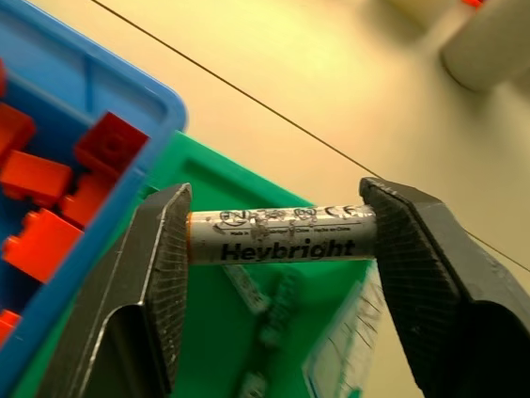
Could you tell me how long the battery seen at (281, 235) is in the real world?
~47 mm

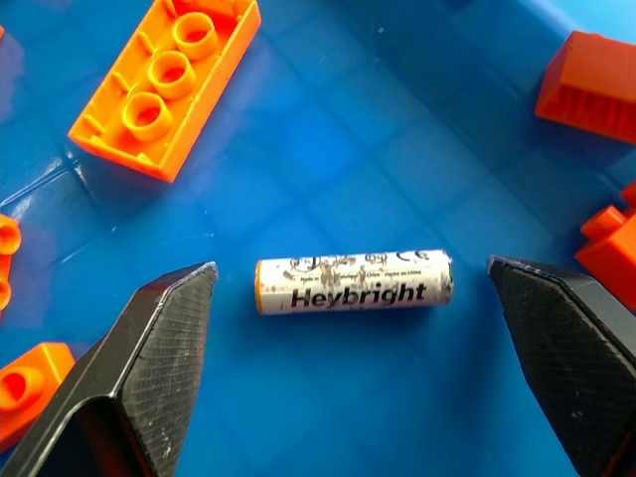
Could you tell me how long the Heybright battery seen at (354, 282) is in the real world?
~46 mm

